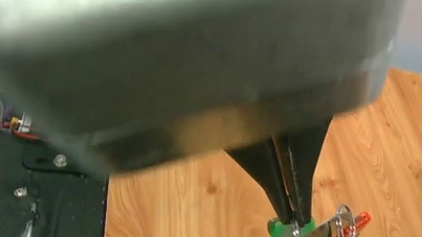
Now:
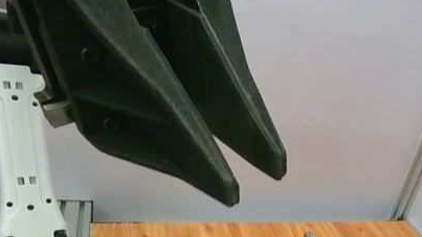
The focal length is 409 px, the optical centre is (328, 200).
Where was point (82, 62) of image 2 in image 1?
moved
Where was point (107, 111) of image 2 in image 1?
moved
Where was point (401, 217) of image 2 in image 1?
out of view
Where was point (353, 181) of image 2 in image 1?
[420, 24]
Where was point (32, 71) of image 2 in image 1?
out of view
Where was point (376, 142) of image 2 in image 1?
out of view
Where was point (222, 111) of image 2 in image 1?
moved
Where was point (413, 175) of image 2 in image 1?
out of view
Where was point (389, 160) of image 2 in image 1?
out of view
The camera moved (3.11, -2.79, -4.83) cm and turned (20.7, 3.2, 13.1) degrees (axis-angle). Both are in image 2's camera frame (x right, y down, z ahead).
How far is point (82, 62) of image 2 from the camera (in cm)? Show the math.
In image 1: it moved, so can't triangulate
Estimated depth ~ 15.5 cm
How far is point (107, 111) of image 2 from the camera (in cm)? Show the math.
In image 1: it moved, so can't triangulate
Estimated depth ~ 16.9 cm
